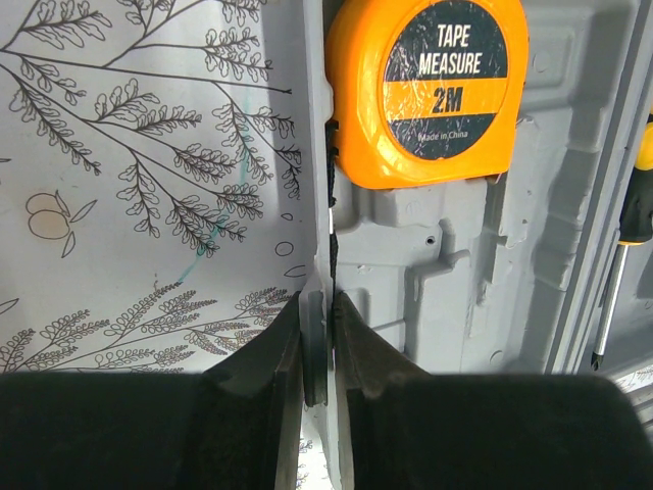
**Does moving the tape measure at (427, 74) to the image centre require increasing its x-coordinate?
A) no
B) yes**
A

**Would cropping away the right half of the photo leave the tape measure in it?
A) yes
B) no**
B

